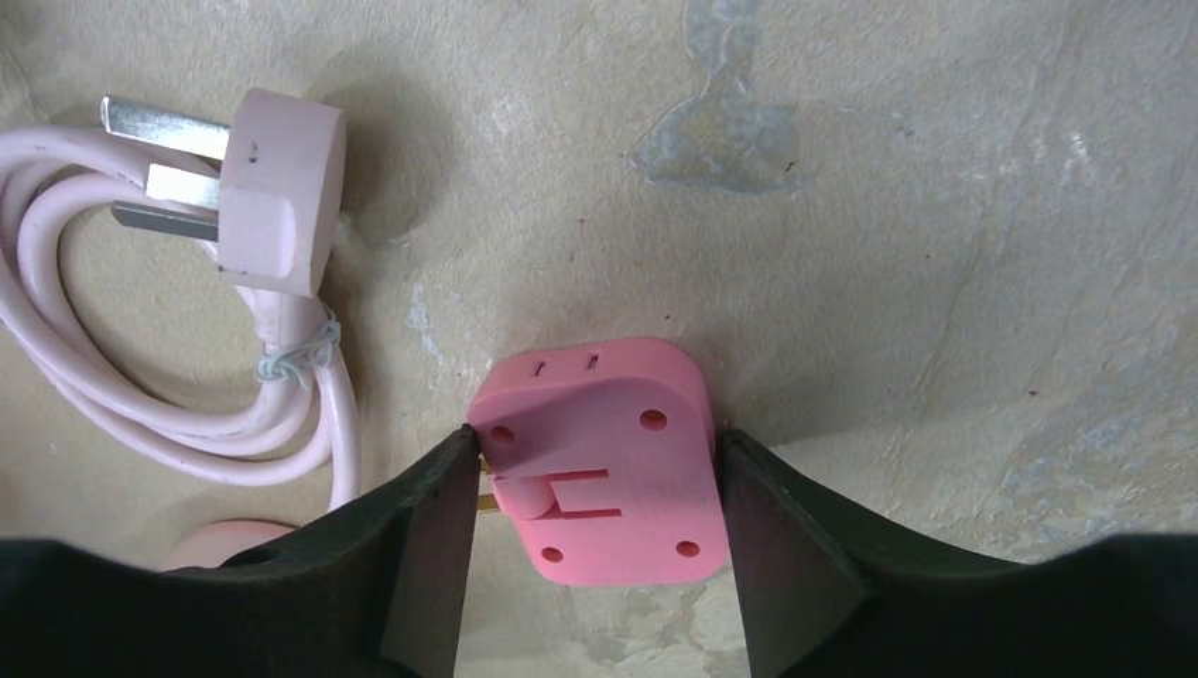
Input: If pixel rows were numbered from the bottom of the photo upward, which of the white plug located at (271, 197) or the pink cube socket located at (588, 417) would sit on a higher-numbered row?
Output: the white plug
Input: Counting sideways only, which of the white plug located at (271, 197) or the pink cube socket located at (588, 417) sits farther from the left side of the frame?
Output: the pink cube socket
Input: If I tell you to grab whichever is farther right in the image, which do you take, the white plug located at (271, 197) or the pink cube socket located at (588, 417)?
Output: the pink cube socket
